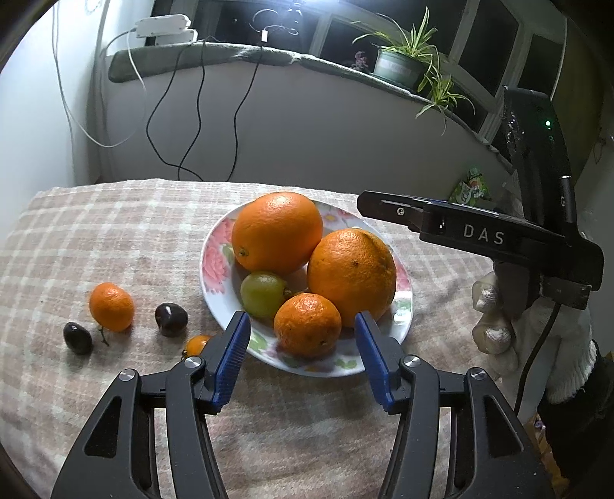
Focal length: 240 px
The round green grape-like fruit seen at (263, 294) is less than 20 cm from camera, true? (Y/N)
Y.

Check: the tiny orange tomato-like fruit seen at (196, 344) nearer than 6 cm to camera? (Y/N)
N.

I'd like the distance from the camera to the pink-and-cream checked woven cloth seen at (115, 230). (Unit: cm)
19

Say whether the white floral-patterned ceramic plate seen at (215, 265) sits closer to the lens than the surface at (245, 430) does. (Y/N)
N.

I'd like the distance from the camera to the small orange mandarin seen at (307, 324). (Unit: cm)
12

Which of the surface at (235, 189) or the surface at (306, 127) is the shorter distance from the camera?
surface at (235, 189)

